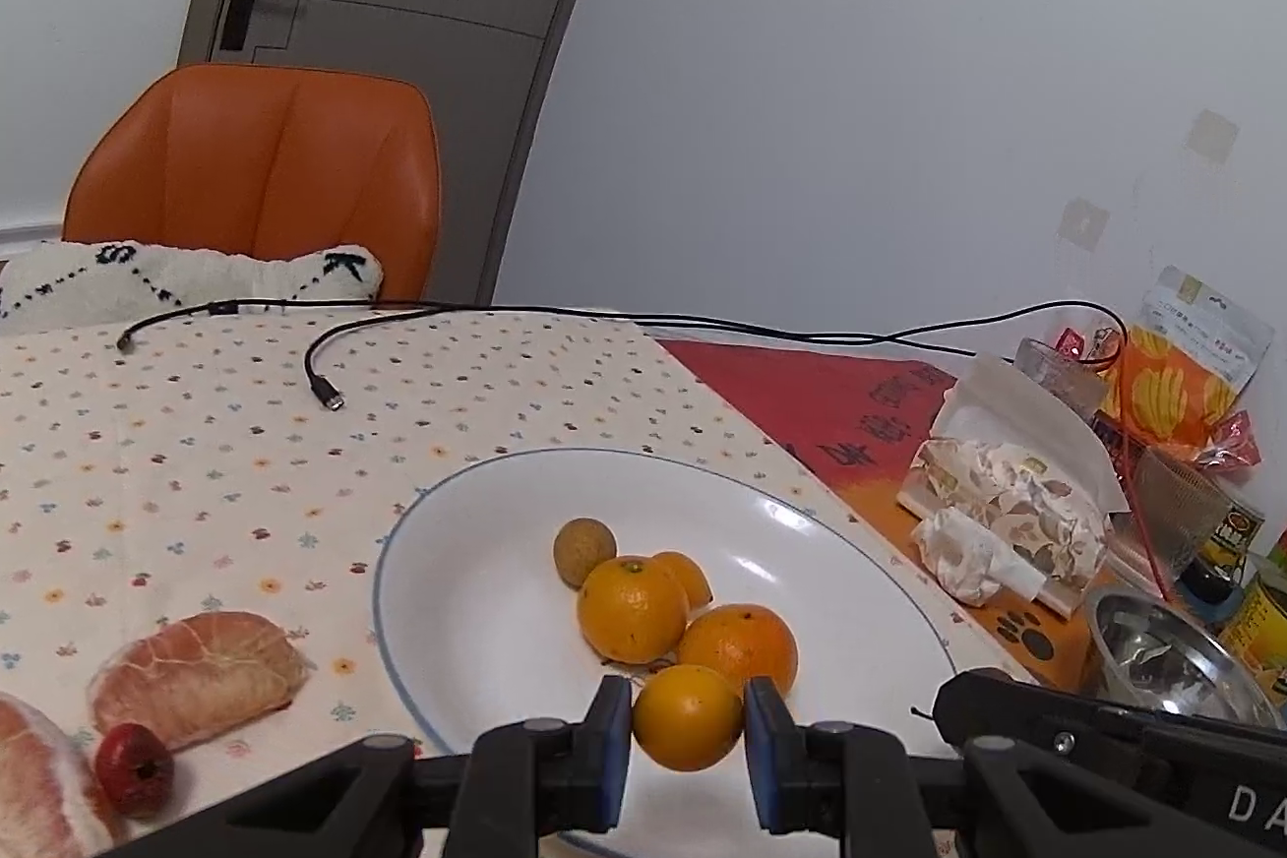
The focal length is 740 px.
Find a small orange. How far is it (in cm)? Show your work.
Pixel: (690, 717)
Endpoints: (688, 664), (688, 772)
Span in the image = 772 - 664 = 108 px
Real span: about 2.2 cm
Distance from the camera = focal length * real span / span in the image = 740 * 2.2 / 108 = 15.1 cm
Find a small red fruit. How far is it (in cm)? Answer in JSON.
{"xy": [136, 755], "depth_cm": 14.4}
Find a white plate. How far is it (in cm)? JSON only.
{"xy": [463, 592], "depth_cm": 25.0}
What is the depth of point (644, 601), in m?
0.248
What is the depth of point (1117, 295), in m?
0.718
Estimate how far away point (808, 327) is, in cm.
107.5
